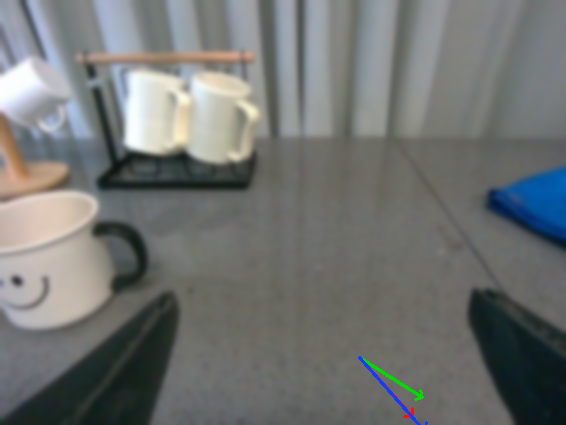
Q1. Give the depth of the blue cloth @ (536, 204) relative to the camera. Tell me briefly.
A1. The scene depth at the blue cloth @ (536, 204) is 0.418 metres.

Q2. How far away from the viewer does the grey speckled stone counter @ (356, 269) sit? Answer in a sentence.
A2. The range from the camera to the grey speckled stone counter @ (356, 269) is 0.353 metres.

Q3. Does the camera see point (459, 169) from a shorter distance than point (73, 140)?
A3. Yep.

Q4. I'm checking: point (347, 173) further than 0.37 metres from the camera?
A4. Yep.

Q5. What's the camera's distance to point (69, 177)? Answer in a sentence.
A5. Relative to the camera, point (69, 177) sits at a depth of 0.560 metres.

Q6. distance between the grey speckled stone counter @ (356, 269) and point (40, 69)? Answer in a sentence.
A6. The real-world distance between the grey speckled stone counter @ (356, 269) and point (40, 69) is approximately 0.475 metres.

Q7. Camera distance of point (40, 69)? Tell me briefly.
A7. Point (40, 69) appears at a camera distance of 0.471 metres.

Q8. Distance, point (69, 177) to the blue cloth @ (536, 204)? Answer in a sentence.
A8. As the crow flies, point (69, 177) to the blue cloth @ (536, 204) is 0.649 metres.

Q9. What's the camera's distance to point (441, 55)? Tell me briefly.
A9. Measured from the camera, point (441, 55) is 0.660 metres away.

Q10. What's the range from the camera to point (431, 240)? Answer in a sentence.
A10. The estimated depth of point (431, 240) from the camera is 0.394 metres.

